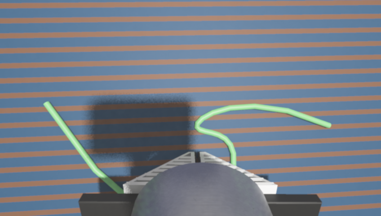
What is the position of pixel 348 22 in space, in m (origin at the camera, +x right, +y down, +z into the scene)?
(0.110, -0.059, 0.160)

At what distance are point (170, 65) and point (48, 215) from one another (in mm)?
125

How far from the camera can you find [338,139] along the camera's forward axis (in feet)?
0.53

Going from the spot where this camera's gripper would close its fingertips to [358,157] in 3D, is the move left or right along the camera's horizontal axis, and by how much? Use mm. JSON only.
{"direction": "right", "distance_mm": 113}

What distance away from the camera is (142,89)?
0.15 meters

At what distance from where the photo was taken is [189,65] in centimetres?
15.3

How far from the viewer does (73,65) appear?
0.15 metres

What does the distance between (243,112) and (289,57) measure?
0.05 metres

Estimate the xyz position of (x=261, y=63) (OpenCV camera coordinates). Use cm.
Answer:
(4.8, -3.0, 15.6)

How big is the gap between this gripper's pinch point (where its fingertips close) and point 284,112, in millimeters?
65

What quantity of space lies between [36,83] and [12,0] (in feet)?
0.18

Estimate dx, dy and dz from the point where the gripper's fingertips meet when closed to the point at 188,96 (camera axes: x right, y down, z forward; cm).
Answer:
(-0.6, -3.9, 0.1)

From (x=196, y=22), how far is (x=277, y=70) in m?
0.06

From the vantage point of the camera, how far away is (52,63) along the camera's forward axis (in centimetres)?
14.8

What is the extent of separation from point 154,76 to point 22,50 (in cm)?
8.5

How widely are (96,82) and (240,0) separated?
11.1cm

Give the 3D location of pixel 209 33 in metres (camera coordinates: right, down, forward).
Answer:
(0.013, -0.049, 0.154)

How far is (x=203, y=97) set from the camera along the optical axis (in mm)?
154

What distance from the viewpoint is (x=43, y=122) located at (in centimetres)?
14.8

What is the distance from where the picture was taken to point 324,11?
6.24 inches

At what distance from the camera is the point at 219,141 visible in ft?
0.51
